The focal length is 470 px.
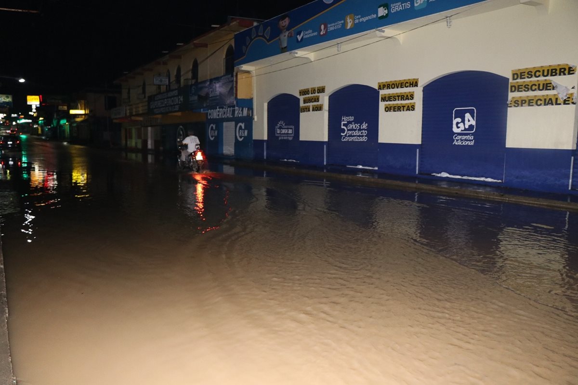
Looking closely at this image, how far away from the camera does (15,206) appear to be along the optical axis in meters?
11.6

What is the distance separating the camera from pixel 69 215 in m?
10.3

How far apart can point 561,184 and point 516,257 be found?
26.3ft

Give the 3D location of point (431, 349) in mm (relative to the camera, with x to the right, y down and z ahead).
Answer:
(1192, 1311, 3934)

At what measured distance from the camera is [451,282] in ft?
18.5

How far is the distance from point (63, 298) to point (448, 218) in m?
7.55

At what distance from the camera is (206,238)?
7945 mm

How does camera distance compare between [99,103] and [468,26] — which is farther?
[99,103]

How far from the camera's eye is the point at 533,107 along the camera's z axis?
45.4 ft

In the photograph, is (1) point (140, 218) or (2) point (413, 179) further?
(2) point (413, 179)

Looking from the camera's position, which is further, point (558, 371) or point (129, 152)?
point (129, 152)

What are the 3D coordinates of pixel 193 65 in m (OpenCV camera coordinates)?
(-7.62, -10.19, 37.62)

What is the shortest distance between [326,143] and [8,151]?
29544mm

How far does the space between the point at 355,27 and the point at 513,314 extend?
1584 cm

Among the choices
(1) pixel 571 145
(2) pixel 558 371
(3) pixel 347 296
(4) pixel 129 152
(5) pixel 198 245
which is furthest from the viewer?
(4) pixel 129 152

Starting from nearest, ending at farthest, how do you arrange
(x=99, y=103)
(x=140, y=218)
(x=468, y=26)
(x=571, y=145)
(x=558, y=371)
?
(x=558, y=371), (x=140, y=218), (x=571, y=145), (x=468, y=26), (x=99, y=103)

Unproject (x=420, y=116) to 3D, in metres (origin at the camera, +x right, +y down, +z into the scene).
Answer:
(4.98, -2.89, 17.81)

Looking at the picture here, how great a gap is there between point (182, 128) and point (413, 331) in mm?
36977

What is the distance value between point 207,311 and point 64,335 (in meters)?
1.32

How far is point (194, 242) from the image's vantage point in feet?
25.2

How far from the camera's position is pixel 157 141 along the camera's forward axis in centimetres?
4512

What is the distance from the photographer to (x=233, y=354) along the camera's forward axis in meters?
3.88

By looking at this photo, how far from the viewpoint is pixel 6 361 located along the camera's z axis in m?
3.71
